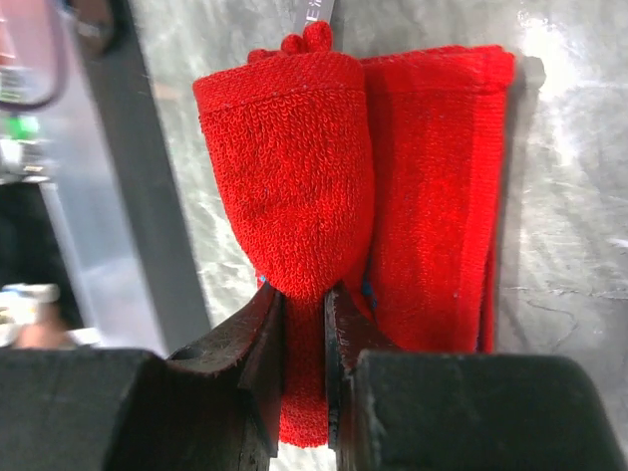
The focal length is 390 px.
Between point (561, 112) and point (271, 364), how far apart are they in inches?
3.67

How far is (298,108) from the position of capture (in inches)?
4.01

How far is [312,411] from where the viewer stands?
124 millimetres

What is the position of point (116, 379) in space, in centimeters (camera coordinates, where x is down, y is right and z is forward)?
(1.2, -1.7, 3.3)

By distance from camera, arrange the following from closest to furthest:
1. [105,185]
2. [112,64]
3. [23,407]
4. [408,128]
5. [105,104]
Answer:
[23,407] → [408,128] → [112,64] → [105,104] → [105,185]

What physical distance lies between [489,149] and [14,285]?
962 mm

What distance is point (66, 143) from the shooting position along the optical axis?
47.6 cm

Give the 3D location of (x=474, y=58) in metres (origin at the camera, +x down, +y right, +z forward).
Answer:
(-0.044, 0.040, 0.094)

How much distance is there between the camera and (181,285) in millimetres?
312

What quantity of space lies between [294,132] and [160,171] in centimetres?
21.1

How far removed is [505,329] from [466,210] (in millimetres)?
41

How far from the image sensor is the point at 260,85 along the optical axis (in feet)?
0.34

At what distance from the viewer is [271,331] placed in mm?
94

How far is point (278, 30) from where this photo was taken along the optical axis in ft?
0.53

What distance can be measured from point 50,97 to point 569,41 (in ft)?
1.83

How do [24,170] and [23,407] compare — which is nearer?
[23,407]

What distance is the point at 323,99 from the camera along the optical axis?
102 mm

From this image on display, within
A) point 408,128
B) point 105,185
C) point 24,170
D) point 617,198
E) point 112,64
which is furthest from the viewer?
point 24,170

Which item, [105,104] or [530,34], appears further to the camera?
[105,104]

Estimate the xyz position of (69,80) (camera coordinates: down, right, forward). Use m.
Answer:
(-0.157, -0.248, 0.396)

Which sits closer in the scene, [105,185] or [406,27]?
[406,27]

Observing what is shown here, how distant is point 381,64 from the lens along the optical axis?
11.2 cm
